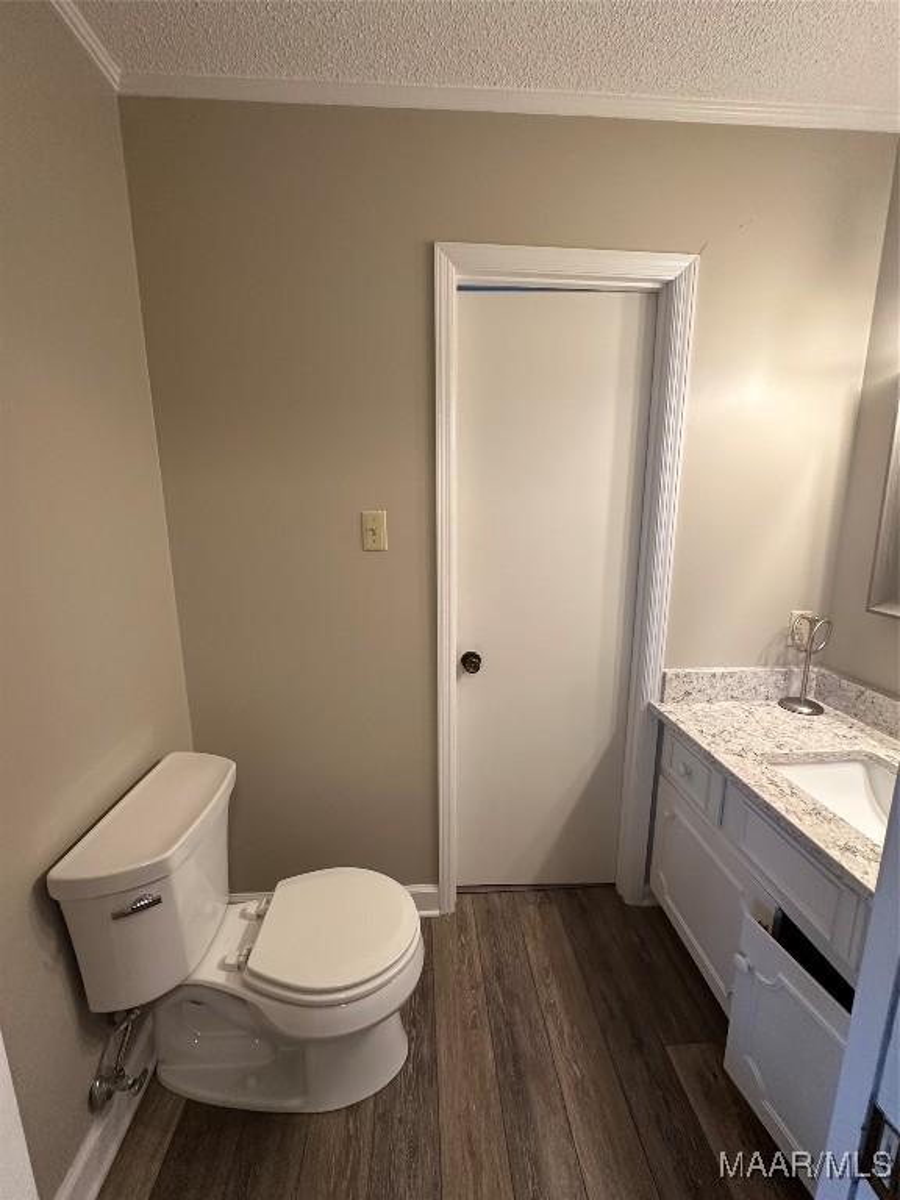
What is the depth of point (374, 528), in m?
1.43
